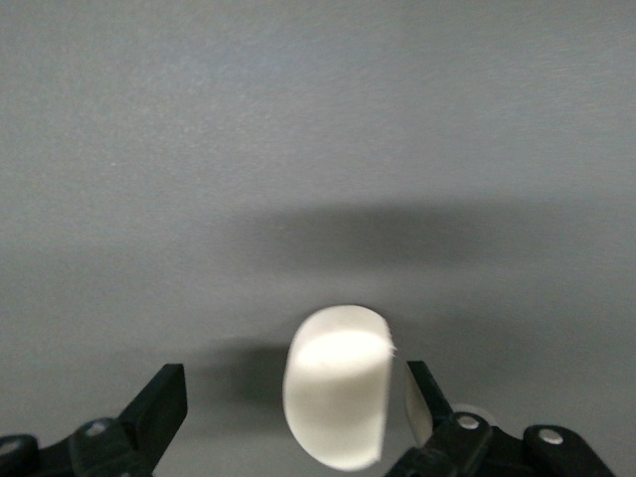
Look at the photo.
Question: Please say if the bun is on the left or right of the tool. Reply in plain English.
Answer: To center on the bun, the arm must translate right.

